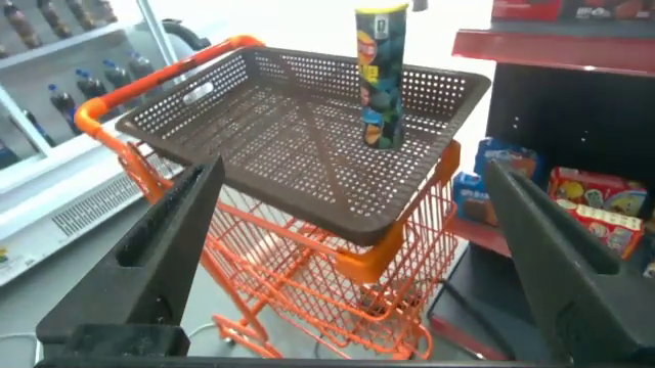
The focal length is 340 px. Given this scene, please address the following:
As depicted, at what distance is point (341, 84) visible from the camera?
2.032 feet

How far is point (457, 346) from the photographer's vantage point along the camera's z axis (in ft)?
3.382

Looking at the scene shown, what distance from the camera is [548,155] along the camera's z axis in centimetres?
70.6

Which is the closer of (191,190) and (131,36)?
(191,190)

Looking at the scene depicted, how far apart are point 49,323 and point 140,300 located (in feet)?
0.052

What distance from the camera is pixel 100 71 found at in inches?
54.89

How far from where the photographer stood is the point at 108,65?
54.74 inches

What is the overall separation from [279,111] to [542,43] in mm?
426

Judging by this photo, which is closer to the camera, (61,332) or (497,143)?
(61,332)

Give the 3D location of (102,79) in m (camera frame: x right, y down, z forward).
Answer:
(-0.953, -0.472, 1.417)

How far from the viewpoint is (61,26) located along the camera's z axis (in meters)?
1.261

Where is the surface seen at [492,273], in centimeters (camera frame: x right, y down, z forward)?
(53.2, 26.8, 107.5)

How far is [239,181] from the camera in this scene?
16.50 inches

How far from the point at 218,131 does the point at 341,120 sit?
0.231 meters

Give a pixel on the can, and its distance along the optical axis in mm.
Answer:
(381, 76), 435 mm

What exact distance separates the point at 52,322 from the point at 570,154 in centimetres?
82.5

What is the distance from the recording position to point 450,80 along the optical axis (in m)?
0.515

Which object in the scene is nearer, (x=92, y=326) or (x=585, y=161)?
(x=92, y=326)
